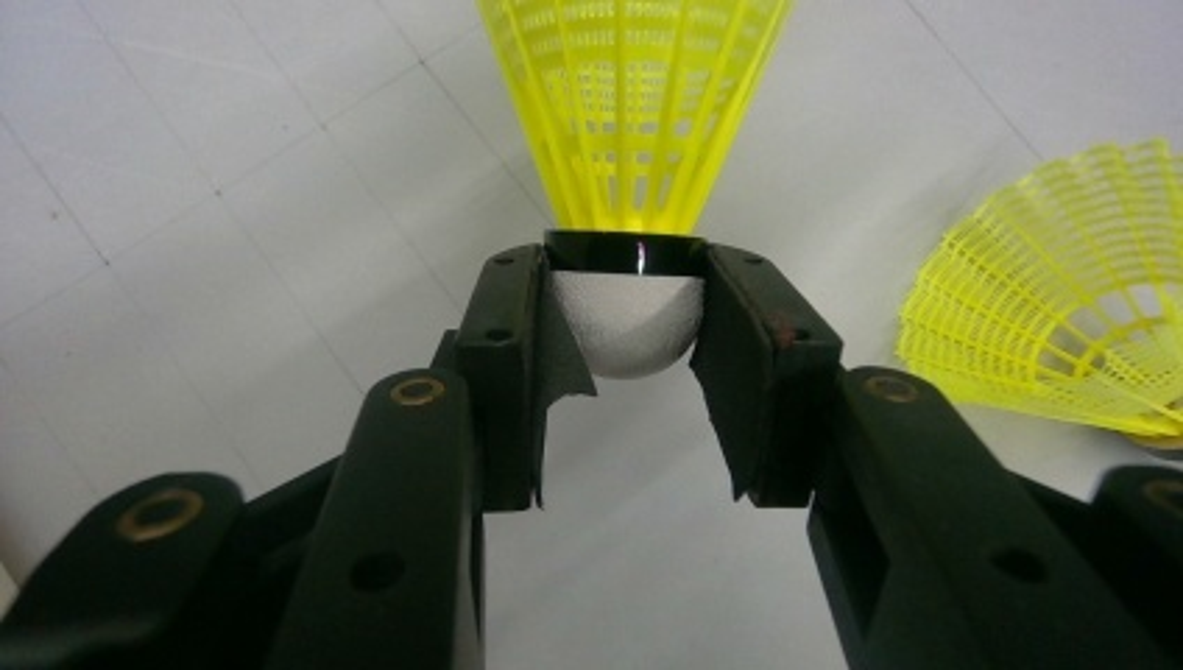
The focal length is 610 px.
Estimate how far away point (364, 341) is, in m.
0.145
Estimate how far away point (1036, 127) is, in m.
0.167
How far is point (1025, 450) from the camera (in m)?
0.154
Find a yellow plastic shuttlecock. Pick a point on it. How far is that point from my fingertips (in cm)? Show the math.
Where the fingertips would meet: at (618, 309), depth ≈ 10.8 cm
Yellow plastic shuttlecock: at (1042, 333), depth ≈ 15.3 cm
Forward = object depth - fingertip depth = 15.3 - 10.8 = 4.5 cm
Right of the fingertips ≈ 11.0 cm
Down from the fingertips ≈ 0.4 cm
Distance = √(forward² + right² + down²) = √(4.5² + 11.0² + 0.4²) = 11.9 cm
